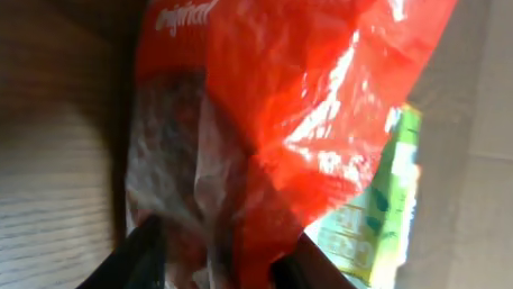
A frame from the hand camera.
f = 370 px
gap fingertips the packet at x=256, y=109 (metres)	0.04
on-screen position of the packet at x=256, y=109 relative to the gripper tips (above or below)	above
